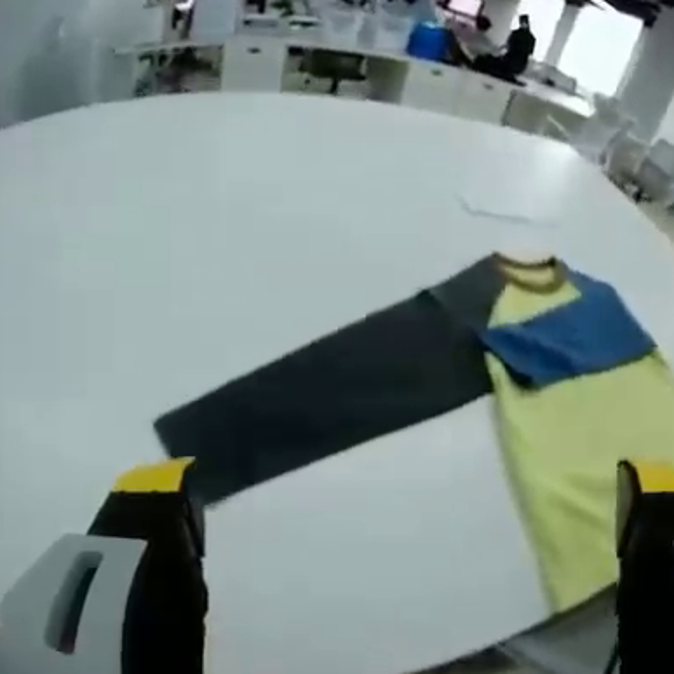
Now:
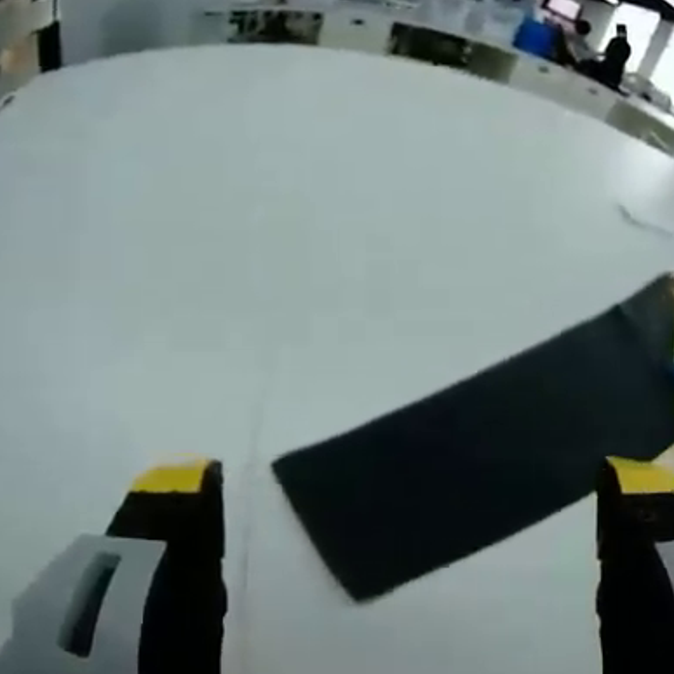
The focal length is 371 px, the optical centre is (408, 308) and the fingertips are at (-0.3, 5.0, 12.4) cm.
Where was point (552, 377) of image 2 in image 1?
[352, 351]
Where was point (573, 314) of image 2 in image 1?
[381, 302]
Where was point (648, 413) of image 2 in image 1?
[448, 376]
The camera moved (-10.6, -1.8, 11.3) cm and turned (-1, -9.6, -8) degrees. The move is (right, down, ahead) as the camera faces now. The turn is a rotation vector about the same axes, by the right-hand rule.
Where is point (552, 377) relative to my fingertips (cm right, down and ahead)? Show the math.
In image 1: (352, 351)
Lens distortion: too large to triangulate
Depth by eye ≈ 25.4 cm
Right of the camera ≈ 10.6 cm
Down from the camera ≈ 5.0 cm
Offset = (right, down, depth) - fingertips = (10.6, 5.0, 25.4) - (-0.3, 5.0, 12.4) = (10.9, 0.0, 13.0) cm
Would the fingertips close on that exact spot? no
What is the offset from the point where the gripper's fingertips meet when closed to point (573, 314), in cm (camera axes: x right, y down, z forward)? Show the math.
In image 1: (381, 302)
Lens distortion: too large to triangulate
Depth by eye ≈ 30.5 cm
Right of the camera ≈ 14.6 cm
Down from the camera ≈ 0.5 cm
Offset = (right, down, depth) - fingertips = (14.6, 0.5, 30.5) - (-0.3, 5.0, 12.4) = (14.9, -4.5, 18.1) cm
Would the fingertips close on that exact spot? no
